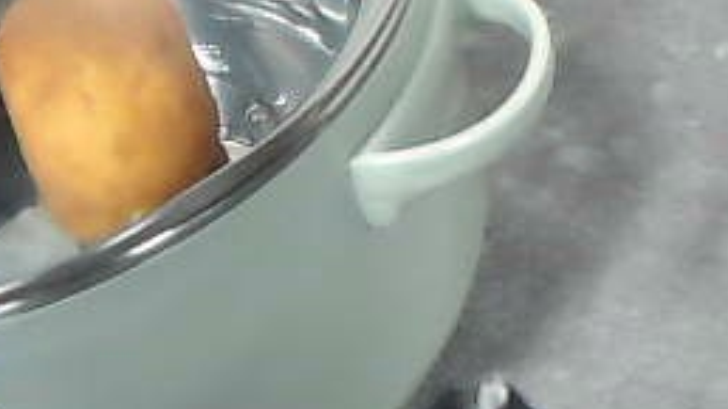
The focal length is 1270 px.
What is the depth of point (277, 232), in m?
0.286
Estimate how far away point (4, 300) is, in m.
0.258
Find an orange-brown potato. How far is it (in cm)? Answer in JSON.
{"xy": [105, 94], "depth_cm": 34.6}
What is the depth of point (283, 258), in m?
0.291
